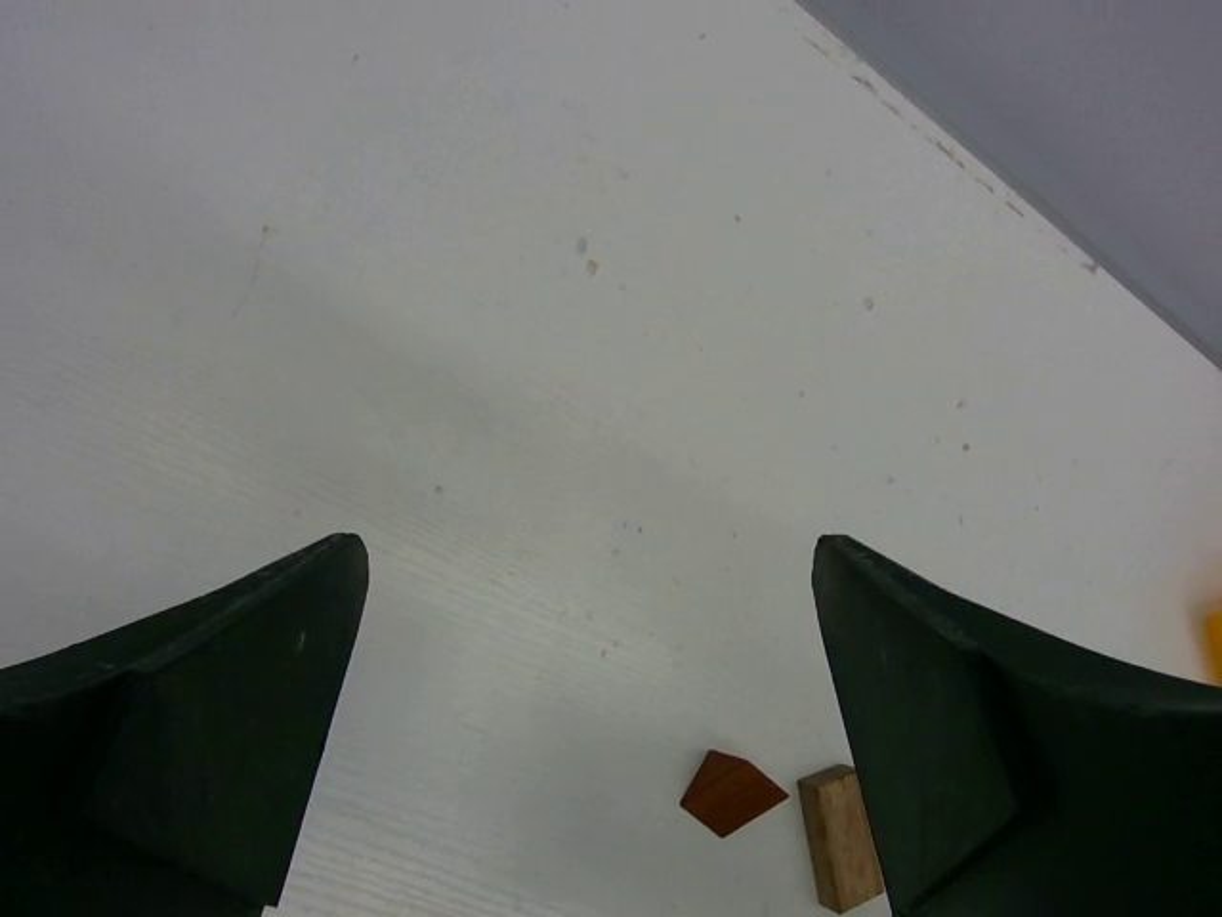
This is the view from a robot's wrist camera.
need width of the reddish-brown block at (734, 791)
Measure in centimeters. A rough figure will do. 3
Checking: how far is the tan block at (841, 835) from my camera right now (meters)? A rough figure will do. 0.36
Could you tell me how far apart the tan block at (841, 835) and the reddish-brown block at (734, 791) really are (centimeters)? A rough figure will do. 7
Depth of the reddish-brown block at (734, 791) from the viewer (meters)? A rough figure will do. 0.34
